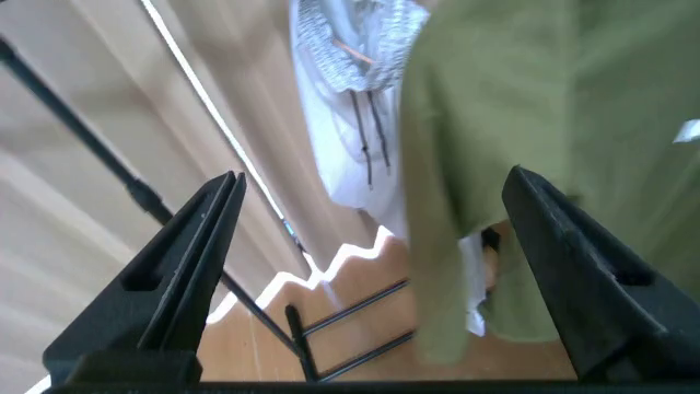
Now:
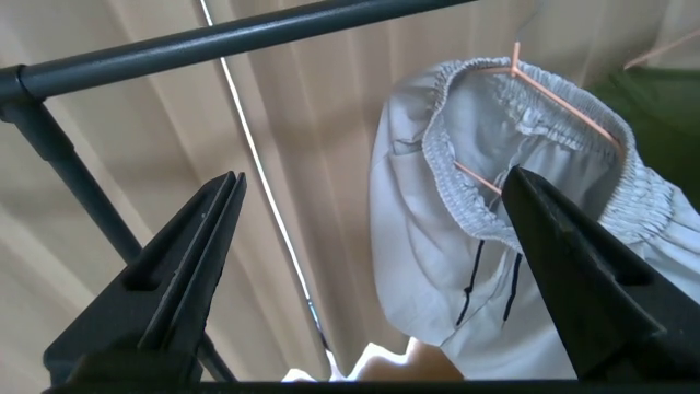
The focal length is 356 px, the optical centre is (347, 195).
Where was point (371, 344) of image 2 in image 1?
[344, 244]
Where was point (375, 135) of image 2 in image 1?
[287, 40]
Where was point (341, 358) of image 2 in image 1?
[318, 258]
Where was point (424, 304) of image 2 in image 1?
[356, 179]
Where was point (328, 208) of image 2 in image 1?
[267, 115]
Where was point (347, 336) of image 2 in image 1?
[319, 239]
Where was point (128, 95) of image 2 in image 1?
[68, 30]
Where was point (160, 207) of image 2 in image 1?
[122, 129]
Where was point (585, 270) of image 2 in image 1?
on the gripper
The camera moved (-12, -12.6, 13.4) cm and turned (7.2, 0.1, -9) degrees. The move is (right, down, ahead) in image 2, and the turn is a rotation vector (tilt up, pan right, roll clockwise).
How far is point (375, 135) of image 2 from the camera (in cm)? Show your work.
Match in image 1: (287, 40)
Lens distortion: small
Corrected for the turn = (287, 40) rotated by (-7.2, -0.1, 9) degrees = (310, 83)
Disparity in x = 310 - 375 = -65 px
Pixels from centre = 310 - 347 = -37 px
Depth = (focal length * move right - pixels from centre * move ahead) / disparity = (356 * (-12) - (-37) * 13.4) / (-65) = (-4272 - (-495.8)) / (-65) = -3776.2 / (-65) = 58.1 cm
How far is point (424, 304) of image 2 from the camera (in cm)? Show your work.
Match in image 1: (356, 179)
Lens distortion: small
Corrected for the turn = (356, 179) rotated by (-7.2, -0.1, 9) degrees = (354, 225)
Disparity in y = 225 - 304 = -79 px
Pixels from centre = 225 - 195 = 30 px
Depth = (focal length * move down - pixels from centre * move ahead) / disparity = (356 * (-12.6) - 30 * 13.4) / (-79) = (-4485.6 - 402) / (-79) = -4887.6 / (-79) = 61.9 cm
